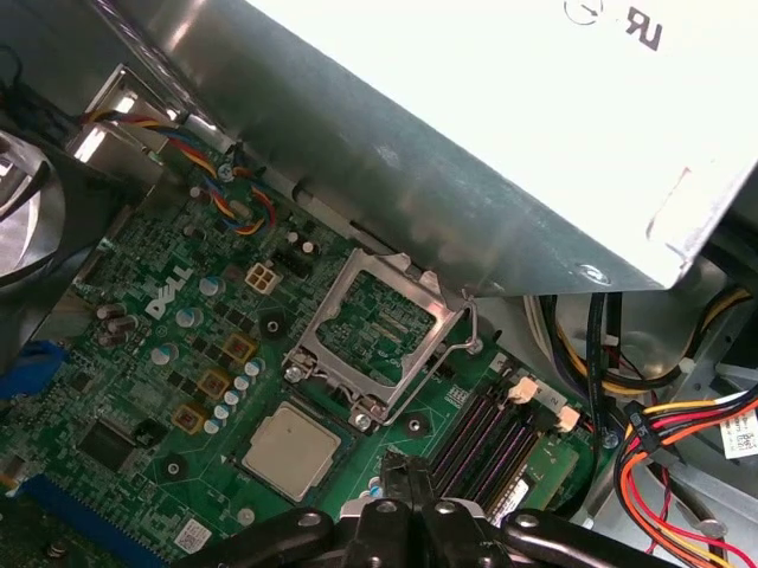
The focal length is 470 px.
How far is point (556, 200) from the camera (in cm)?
6.6
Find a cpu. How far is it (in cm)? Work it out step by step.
Pixel: (290, 450)
Opposite edges: (258, 429), (323, 474)
Span in pixels = sqrt((323 - 258)**2 + (474 - 429)**2) = 79 px
Physical span ~ 3.4 cm
Depth = focal length * physical span / span in pixels = 470 * 3.4 / 79 = 20.2 cm
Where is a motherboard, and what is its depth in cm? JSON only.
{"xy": [179, 356], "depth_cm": 20.6}
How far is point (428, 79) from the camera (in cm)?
6.6
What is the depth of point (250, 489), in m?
0.204
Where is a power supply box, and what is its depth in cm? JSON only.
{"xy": [475, 131], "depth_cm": 6.6}
